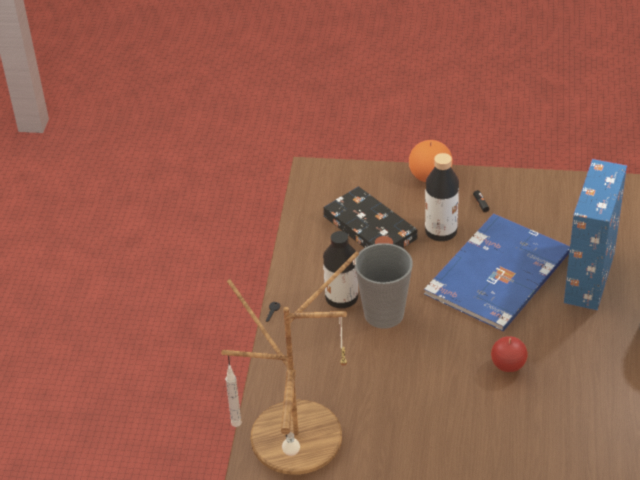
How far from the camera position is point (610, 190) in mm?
2398

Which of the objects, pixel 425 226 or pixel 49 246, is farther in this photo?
pixel 49 246

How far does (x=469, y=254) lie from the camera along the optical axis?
258.1 cm

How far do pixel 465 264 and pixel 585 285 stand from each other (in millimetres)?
225

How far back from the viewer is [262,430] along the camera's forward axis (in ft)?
7.56

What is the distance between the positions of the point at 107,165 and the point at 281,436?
1826 millimetres

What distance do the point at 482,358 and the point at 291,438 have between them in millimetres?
452

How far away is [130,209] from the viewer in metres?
3.83

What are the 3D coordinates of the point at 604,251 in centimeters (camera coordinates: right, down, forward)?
(47.4, 1.9, 238.8)

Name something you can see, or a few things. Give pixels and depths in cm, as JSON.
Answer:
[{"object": "box", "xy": [368, 219], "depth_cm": 264.0}, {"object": "marker", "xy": [233, 398], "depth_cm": 218.7}]

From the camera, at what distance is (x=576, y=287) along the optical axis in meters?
2.46

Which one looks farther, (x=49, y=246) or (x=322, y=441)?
(x=49, y=246)

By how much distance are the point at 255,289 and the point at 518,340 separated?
131.1 cm

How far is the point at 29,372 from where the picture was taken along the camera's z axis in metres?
3.42

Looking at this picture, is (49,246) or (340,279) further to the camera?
(49,246)

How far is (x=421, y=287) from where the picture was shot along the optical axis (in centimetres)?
254.3

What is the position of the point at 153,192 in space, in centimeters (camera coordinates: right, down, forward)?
(-44.9, -12.8, 387.3)

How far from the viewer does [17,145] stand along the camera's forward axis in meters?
4.04
